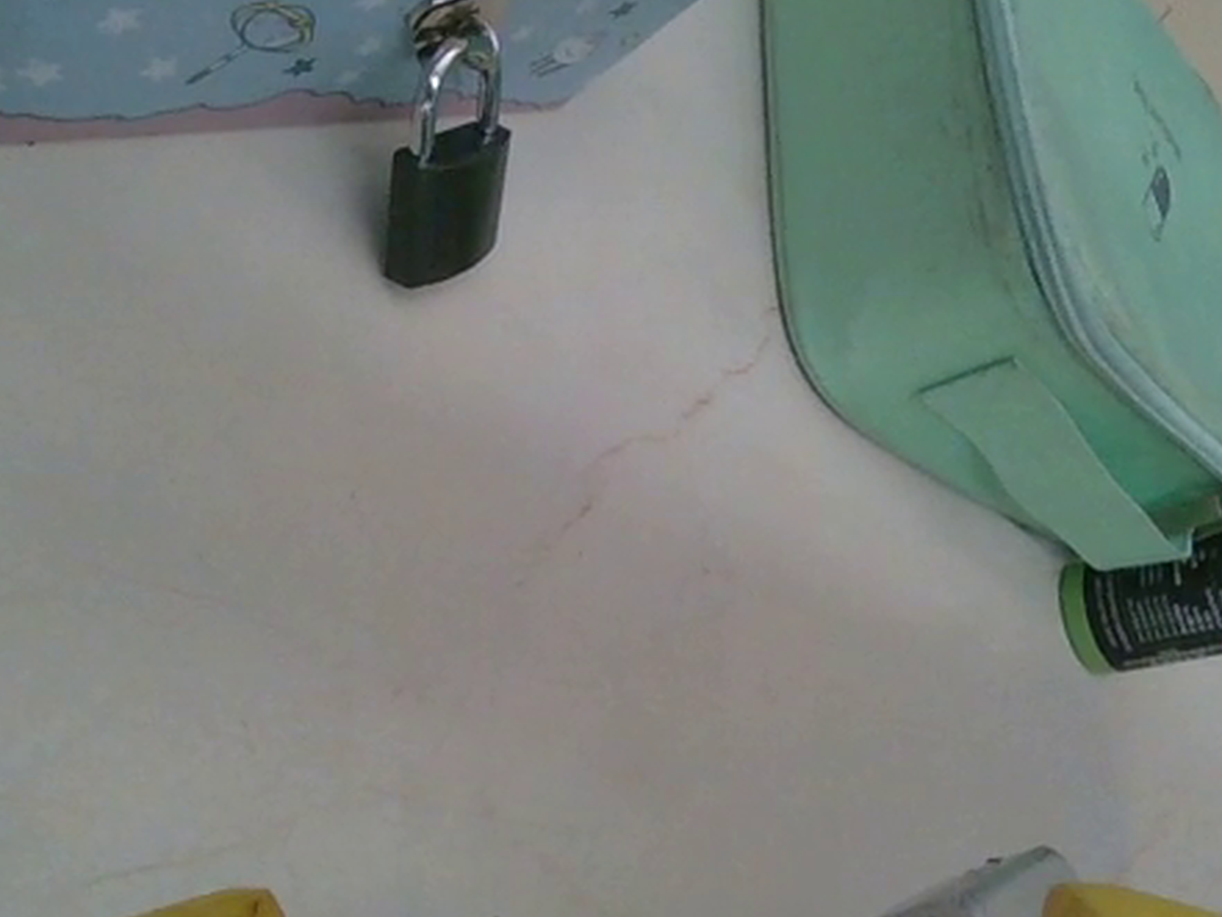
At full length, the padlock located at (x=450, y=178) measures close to 5.2 cm.
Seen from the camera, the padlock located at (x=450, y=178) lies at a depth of 22.4 cm.
